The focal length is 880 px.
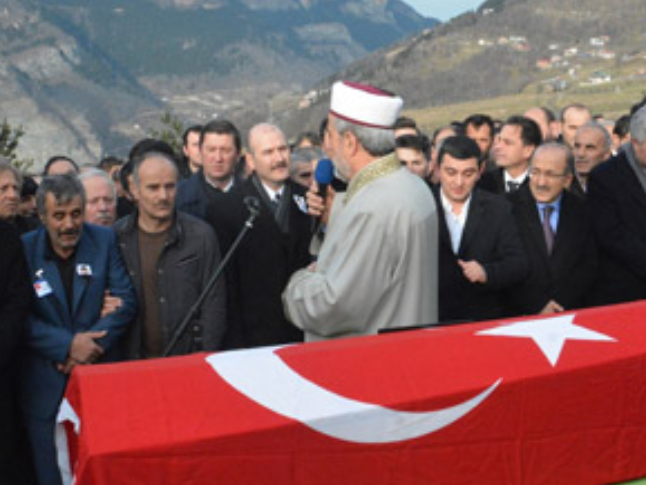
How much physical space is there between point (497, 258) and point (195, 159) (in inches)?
124

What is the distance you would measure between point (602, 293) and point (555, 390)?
2409 mm

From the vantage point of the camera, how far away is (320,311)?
349 centimetres

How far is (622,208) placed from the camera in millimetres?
5319

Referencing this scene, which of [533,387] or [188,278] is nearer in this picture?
[533,387]

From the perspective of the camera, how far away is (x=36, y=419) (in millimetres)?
4840

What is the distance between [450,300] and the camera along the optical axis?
16.6ft

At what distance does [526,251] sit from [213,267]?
1847 mm

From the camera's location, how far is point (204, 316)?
4.78 meters

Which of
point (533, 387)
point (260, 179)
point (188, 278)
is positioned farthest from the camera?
point (260, 179)

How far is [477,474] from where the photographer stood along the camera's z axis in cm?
311

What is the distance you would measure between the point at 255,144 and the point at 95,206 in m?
1.07

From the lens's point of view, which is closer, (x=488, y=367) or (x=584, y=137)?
(x=488, y=367)

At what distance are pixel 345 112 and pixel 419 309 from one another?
877 mm

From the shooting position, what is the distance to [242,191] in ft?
18.6

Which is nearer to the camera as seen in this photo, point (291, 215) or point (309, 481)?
point (309, 481)

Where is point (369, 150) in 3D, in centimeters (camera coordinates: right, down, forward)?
(20, -38, 368)

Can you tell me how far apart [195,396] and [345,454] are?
0.53 metres

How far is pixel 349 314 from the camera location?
3515 mm

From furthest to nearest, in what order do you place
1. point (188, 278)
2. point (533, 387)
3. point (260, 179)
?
point (260, 179), point (188, 278), point (533, 387)

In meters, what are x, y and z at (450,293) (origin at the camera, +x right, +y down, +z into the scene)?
(0.73, 0.29, 5.03)

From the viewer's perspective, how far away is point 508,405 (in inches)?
123

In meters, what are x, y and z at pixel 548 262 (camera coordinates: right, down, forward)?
(1.35, 0.12, 5.23)
